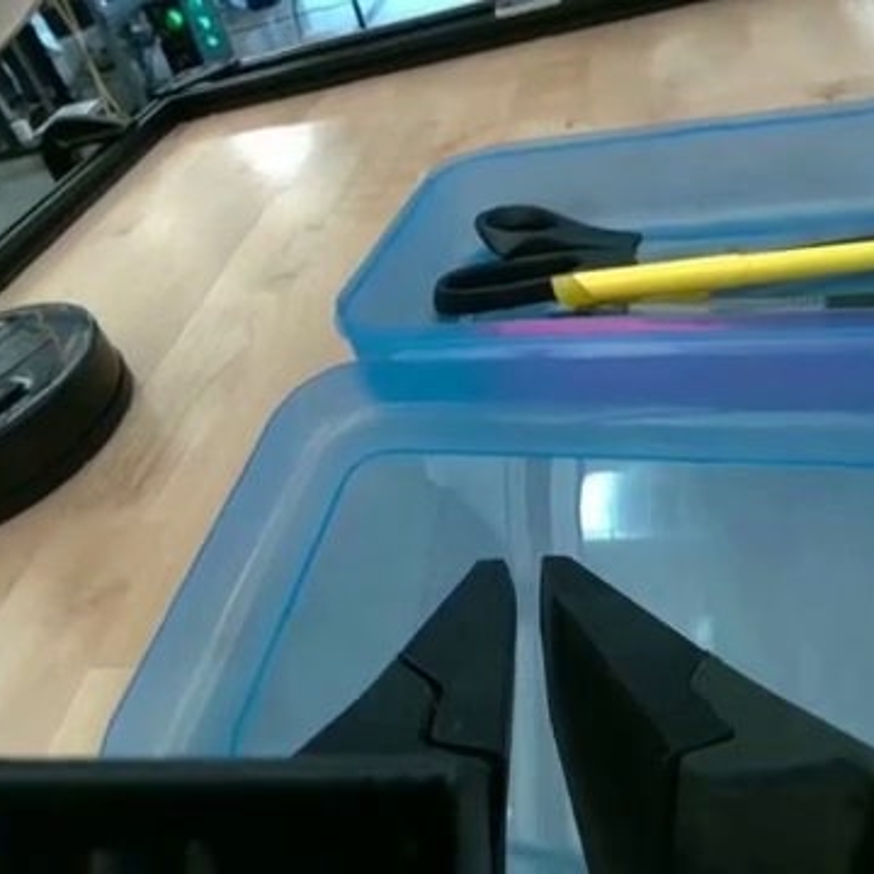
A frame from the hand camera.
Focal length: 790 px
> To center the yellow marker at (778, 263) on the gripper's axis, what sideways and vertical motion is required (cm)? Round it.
Move the gripper 11 cm right and 2 cm up.
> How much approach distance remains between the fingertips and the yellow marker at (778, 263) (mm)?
The yellow marker at (778, 263): 183 mm.
